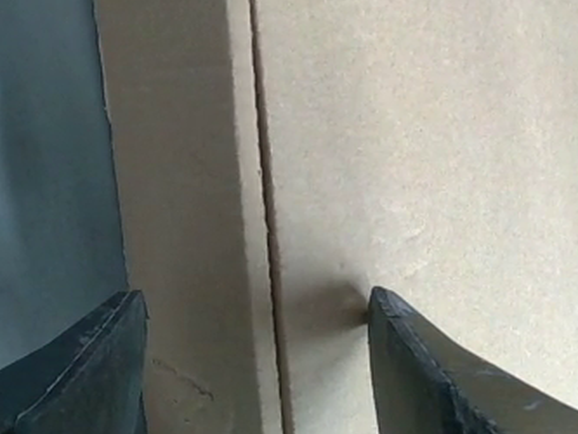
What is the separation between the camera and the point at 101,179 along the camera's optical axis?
0.17 meters

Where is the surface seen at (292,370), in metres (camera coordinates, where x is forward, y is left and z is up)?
(0.140, -0.001, -0.032)

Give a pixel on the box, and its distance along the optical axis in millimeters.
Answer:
(500, 98), 177 millimeters

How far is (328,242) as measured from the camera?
14.3 centimetres

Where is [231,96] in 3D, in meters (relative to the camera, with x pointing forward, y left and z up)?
(0.127, 0.011, 0.023)

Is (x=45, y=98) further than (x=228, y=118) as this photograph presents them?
Yes

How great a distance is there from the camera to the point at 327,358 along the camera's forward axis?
14.6cm

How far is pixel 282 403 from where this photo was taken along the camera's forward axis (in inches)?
5.61

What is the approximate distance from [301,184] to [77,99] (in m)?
0.07

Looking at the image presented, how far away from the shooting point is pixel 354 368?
0.15 metres

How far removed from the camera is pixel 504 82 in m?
0.18

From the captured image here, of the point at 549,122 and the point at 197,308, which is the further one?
the point at 549,122

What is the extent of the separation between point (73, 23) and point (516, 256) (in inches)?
5.11

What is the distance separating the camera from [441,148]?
16.4 cm

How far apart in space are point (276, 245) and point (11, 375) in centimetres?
5.7

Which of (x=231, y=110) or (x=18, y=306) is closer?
(x=231, y=110)

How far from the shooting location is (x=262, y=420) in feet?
0.45

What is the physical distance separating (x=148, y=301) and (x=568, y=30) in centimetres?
13.7
